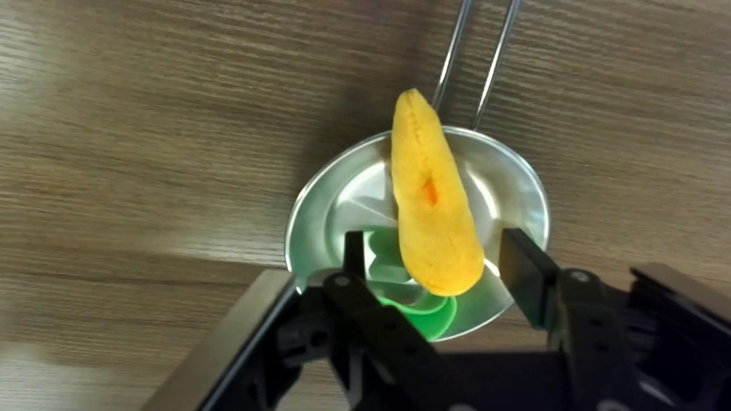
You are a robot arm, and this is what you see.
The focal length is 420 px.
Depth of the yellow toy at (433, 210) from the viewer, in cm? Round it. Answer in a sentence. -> The depth is 18 cm.
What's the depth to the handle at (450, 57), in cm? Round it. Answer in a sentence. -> It's 19 cm away.
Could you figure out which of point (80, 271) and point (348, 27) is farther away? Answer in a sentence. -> Point (80, 271) is further.
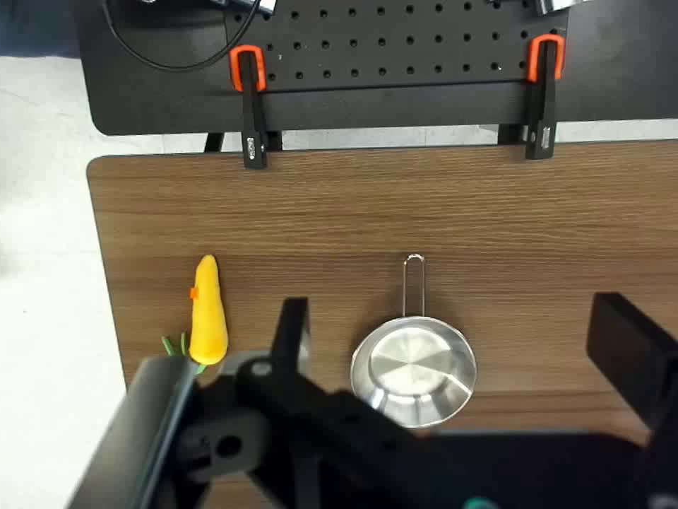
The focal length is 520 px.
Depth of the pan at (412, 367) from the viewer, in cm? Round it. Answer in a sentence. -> The depth is 57 cm.
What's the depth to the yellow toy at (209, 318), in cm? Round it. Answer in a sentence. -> It's 52 cm away.
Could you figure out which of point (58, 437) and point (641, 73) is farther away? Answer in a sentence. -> Point (58, 437) is further.
